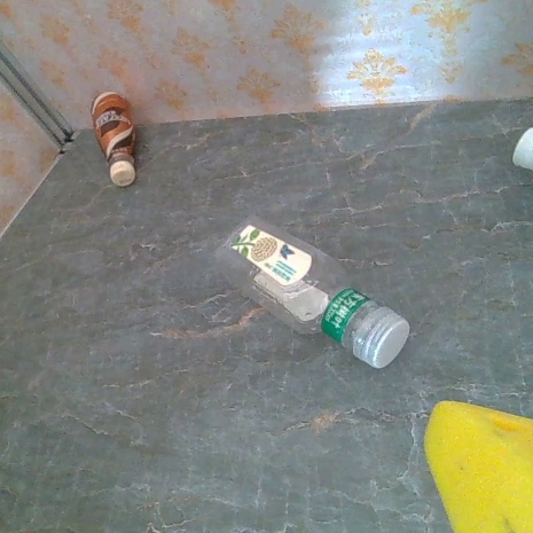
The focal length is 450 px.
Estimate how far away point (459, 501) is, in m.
0.084
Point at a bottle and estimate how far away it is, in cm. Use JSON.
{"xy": [287, 275], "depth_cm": 34.1}
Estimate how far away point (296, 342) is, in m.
0.371
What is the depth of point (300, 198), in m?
0.461
